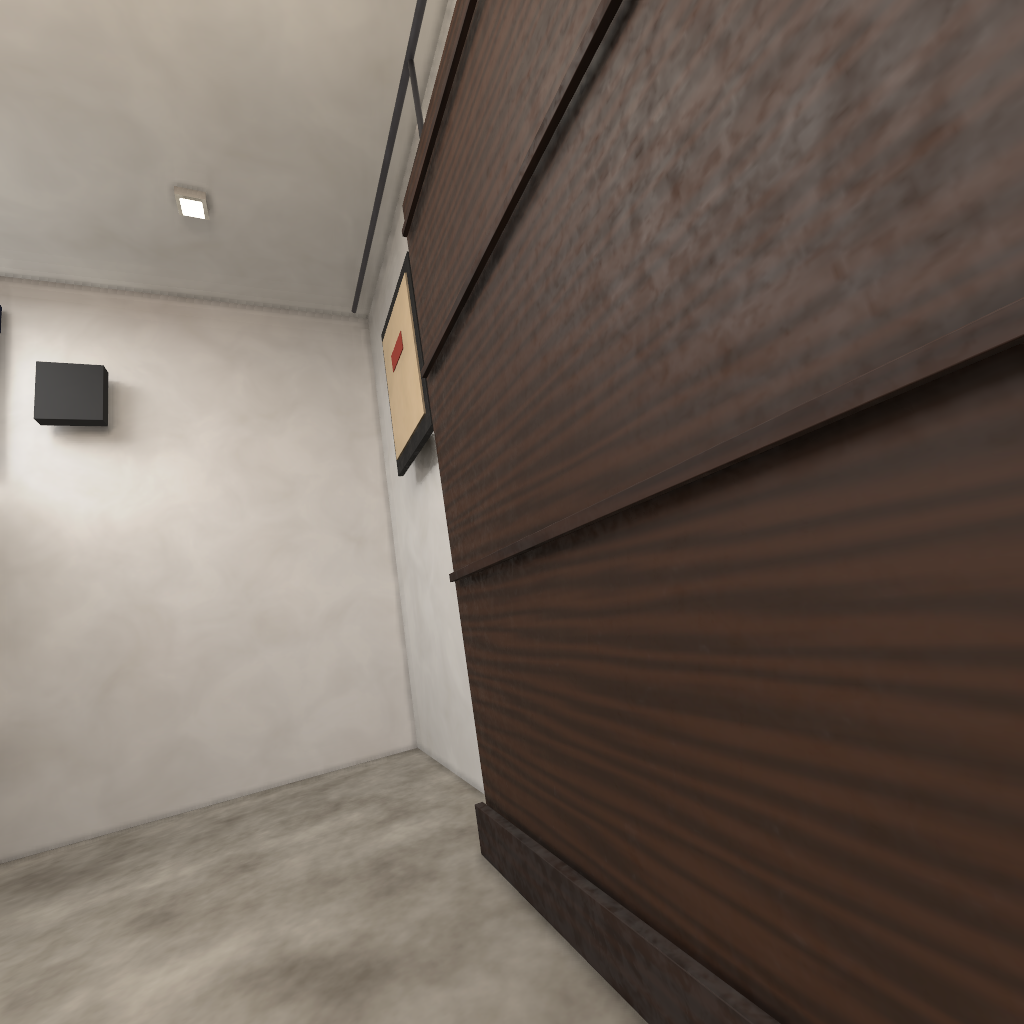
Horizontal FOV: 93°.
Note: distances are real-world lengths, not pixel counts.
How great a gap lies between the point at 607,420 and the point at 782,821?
0.672 m

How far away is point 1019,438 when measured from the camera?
416 millimetres

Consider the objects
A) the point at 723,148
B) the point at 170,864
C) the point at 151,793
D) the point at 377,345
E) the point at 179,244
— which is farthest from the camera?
the point at 377,345

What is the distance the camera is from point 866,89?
503 mm

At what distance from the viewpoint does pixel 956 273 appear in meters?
0.447

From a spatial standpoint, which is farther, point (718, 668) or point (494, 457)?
point (494, 457)

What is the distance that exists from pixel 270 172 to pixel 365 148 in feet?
1.707

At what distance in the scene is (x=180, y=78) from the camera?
6.755 ft

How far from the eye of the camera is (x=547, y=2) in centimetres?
101.9

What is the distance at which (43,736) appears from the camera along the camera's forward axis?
2438mm

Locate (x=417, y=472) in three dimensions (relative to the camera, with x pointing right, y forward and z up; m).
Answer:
(-0.543, 2.771, 0.227)

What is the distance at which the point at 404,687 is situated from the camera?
3211 millimetres

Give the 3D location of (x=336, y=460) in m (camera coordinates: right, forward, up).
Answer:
(-1.243, 3.413, 0.365)

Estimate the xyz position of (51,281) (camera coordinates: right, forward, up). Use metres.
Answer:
(-2.833, 2.965, 1.418)

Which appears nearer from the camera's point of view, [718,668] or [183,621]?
[718,668]

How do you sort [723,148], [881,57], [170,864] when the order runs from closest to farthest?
[881,57]
[723,148]
[170,864]

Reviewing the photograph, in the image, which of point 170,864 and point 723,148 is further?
point 170,864

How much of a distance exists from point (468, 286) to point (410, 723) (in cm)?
275.5

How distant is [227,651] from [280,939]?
191.8 cm

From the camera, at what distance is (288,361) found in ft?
11.330

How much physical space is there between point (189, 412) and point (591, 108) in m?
3.125

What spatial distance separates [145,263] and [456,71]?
2546 mm

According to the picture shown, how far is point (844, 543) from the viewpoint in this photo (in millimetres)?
549
